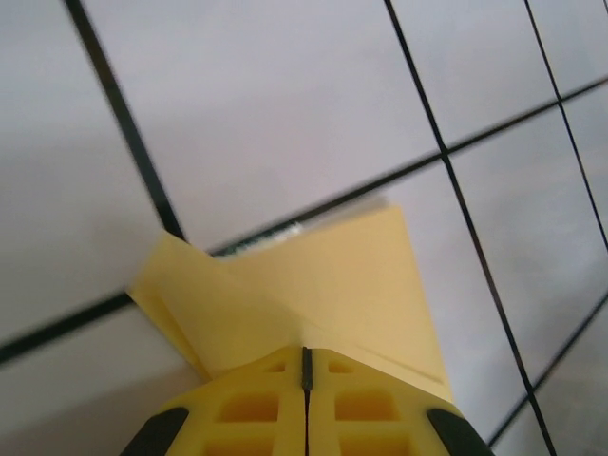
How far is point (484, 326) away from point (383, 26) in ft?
0.372

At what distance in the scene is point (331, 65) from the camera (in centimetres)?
11.6

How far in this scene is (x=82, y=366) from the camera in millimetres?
74

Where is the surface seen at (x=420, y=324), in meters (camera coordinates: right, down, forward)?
(0.038, 0.030, 0.121)

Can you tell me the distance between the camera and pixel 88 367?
7.4 centimetres

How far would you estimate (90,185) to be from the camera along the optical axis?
0.258 feet

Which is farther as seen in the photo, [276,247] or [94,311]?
[276,247]

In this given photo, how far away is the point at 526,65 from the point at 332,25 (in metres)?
0.113

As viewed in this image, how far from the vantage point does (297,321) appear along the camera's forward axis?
9.9 cm

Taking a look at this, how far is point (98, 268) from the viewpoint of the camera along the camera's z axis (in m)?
0.077

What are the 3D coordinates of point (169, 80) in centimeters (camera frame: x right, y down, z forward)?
(-3.2, -3.6, 9.0)

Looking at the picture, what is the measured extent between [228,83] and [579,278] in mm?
180

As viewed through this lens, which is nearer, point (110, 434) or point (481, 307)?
point (110, 434)

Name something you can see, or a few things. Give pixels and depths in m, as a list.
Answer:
- table [284,115]: 0.105 m
- yellow paper [332,275]: 0.106 m

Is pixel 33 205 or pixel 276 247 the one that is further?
pixel 276 247

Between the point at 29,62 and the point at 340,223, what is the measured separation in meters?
0.081

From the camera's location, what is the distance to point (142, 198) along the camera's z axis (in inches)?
3.29

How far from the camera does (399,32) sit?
0.438 ft
